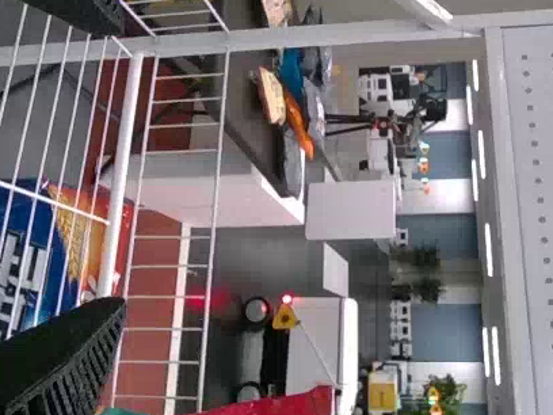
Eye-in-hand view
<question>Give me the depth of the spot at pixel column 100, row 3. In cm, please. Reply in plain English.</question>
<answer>The z-distance from the camera to the spot at pixel column 100, row 3 is 14.4 cm.</answer>
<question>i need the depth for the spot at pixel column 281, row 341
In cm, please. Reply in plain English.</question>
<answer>The spot at pixel column 281, row 341 lies at roughly 347.9 cm from the camera.</answer>
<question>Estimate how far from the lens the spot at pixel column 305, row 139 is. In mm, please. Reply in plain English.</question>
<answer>The distance between the lens and the spot at pixel column 305, row 139 is 1736 mm.</answer>
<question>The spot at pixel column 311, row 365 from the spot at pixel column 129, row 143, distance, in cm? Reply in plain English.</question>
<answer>The segment joining the spot at pixel column 311, row 365 and the spot at pixel column 129, row 143 has a length of 295.7 cm.</answer>
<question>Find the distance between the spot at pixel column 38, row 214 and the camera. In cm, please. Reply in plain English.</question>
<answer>The distance between the lens and the spot at pixel column 38, row 214 is 46.5 cm.</answer>
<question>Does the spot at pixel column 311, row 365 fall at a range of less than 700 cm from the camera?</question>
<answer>yes</answer>
